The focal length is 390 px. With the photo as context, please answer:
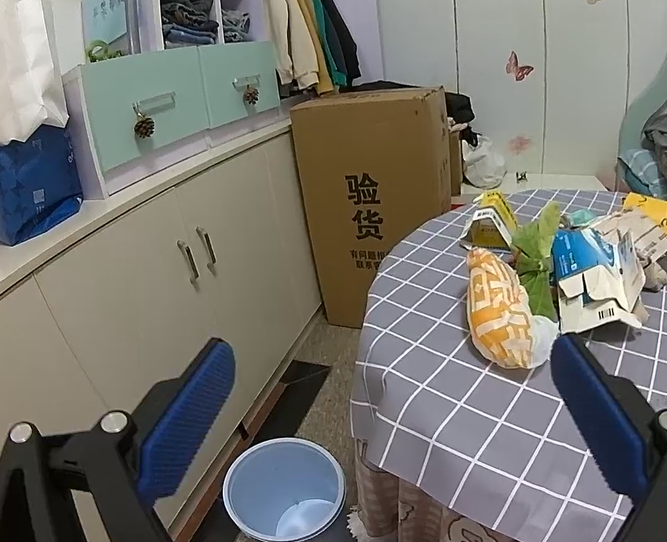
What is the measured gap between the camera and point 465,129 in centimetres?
144.5

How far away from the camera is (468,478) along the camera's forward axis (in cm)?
20.9

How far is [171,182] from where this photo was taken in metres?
0.78

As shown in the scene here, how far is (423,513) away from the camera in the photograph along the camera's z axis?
0.992 ft

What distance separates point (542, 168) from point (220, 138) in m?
1.39

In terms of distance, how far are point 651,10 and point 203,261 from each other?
1.97 meters

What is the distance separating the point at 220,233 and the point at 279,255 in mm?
289

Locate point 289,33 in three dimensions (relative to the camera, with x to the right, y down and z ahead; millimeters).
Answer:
(-178, -802, 1135)

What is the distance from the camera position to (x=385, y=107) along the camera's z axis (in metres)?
0.99

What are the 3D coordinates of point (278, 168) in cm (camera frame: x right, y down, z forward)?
(-17.6, -31.1, 115.4)

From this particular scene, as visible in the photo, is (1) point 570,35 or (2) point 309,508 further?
(1) point 570,35

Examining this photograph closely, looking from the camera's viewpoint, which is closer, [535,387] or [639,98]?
[535,387]

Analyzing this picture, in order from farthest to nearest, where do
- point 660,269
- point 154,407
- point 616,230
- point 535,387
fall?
1. point 616,230
2. point 660,269
3. point 535,387
4. point 154,407

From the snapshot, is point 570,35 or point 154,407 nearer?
point 154,407

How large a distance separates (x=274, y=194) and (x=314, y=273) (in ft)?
1.28

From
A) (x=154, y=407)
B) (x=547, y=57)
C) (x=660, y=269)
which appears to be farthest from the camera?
(x=547, y=57)

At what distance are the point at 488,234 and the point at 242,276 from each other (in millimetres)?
755

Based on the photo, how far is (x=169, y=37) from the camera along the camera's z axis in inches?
31.14

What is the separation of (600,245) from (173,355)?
83.8cm

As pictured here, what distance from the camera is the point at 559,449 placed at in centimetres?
20.1

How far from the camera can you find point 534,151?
1.51 meters

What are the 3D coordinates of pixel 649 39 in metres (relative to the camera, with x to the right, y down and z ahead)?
(1.334, -0.980, 1.000)

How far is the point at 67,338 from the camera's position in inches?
22.21
